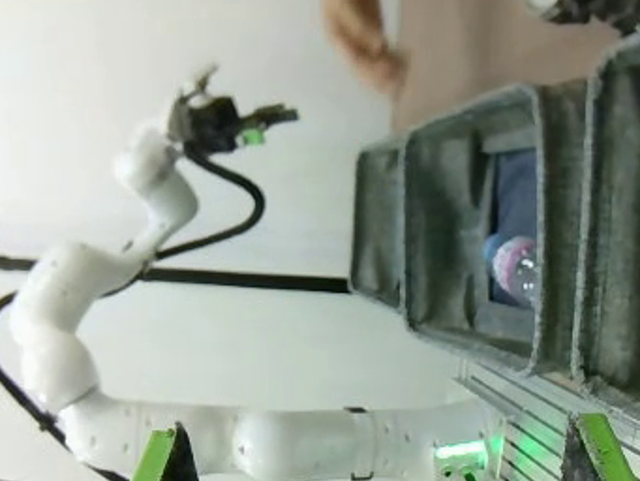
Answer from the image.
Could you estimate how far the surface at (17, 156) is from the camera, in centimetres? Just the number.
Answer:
143.5
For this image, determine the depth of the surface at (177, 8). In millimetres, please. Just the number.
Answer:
1543
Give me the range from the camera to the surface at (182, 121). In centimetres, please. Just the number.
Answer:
109.3
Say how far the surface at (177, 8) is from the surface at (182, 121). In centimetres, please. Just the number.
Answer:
58.6
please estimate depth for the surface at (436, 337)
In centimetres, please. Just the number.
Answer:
65.5
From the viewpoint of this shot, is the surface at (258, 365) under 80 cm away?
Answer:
no
